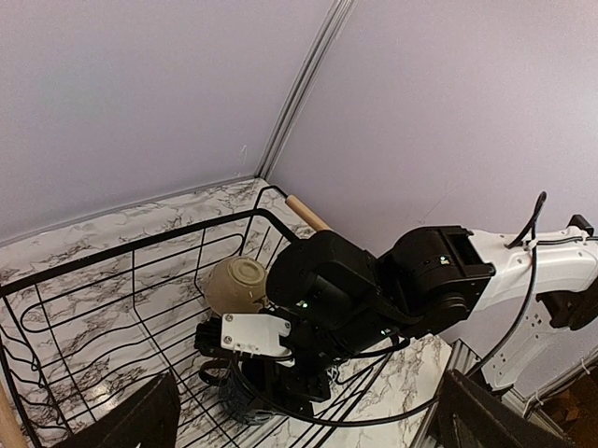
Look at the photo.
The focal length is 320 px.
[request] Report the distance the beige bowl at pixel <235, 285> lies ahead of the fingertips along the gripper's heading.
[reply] Around 32 cm.
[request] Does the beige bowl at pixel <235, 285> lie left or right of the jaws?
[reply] Left.
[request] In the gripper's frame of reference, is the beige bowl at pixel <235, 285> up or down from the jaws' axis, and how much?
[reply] 18 cm down.
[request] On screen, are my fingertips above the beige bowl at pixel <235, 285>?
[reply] No.
